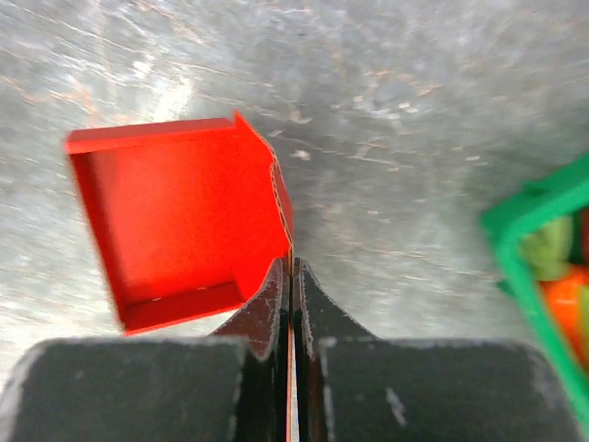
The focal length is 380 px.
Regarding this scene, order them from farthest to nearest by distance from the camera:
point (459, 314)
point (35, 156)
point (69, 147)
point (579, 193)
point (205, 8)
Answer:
1. point (459, 314)
2. point (35, 156)
3. point (205, 8)
4. point (579, 193)
5. point (69, 147)

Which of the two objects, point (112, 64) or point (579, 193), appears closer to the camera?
point (579, 193)

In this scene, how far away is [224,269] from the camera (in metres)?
0.256

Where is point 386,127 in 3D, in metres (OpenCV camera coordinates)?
(0.062, -0.063, 0.253)

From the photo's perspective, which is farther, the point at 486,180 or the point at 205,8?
the point at 486,180

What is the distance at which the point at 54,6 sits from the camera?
0.234 metres

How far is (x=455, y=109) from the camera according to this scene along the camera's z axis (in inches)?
9.85

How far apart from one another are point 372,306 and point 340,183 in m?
0.098

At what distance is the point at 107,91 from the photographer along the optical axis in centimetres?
24.7

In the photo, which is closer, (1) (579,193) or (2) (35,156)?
(1) (579,193)

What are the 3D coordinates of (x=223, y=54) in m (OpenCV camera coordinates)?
(-0.045, -0.106, 0.241)

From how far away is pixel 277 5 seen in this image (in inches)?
9.20

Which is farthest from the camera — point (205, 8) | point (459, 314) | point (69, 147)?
point (459, 314)

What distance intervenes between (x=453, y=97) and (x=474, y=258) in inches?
4.58

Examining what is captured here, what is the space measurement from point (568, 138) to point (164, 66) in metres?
0.274

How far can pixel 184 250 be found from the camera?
242 mm

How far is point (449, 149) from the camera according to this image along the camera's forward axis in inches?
10.13

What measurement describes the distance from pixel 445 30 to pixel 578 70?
3.64 inches

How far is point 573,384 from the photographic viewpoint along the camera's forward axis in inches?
9.20

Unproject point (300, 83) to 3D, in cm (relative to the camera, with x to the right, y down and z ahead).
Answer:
(0.4, -8.9, 24.6)

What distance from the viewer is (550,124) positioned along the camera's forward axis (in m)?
0.253

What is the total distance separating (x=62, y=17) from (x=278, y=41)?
0.446 ft

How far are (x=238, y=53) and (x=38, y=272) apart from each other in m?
0.216
